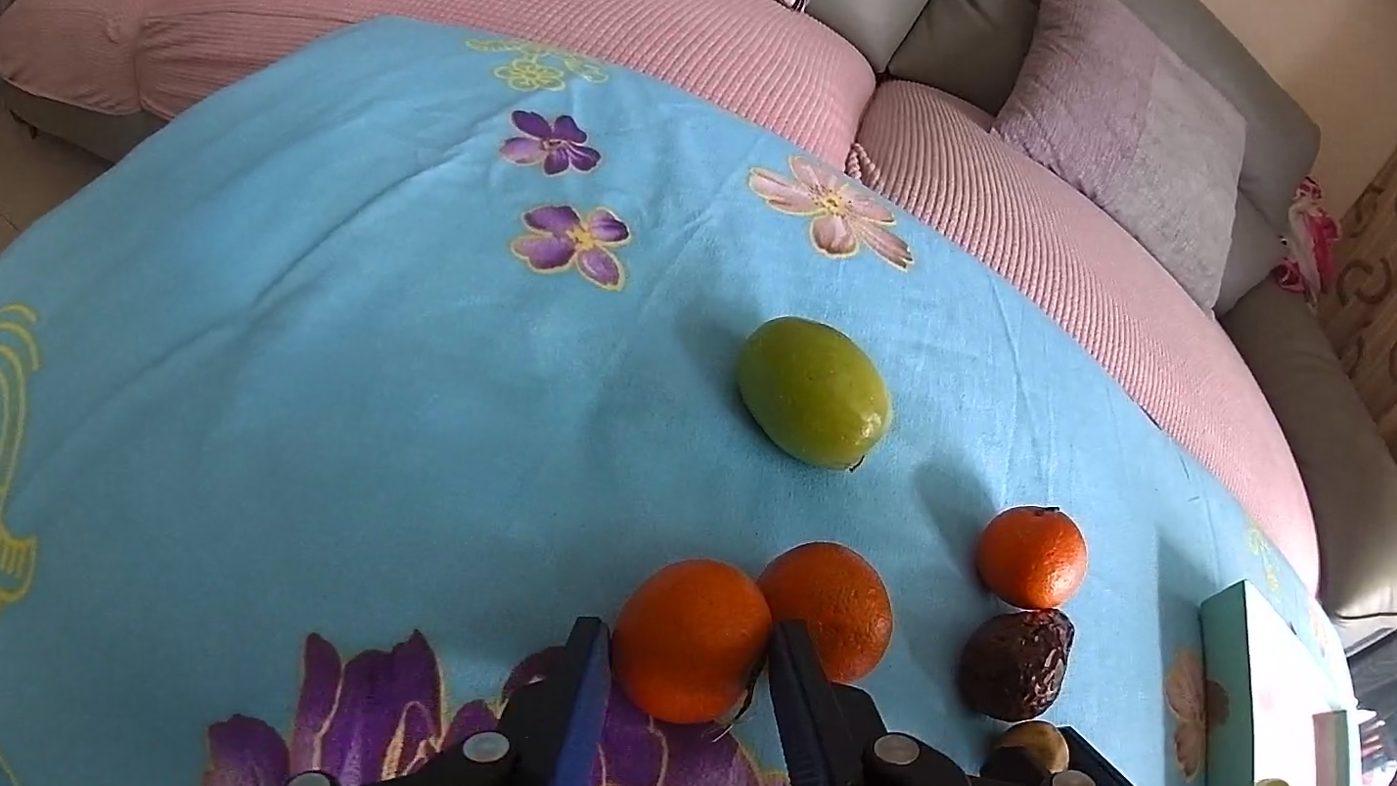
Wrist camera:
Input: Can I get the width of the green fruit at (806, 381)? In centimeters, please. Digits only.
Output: 4.7
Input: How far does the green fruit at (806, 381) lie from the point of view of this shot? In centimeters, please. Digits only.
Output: 16.2
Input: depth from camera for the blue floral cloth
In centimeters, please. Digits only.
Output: 11.5
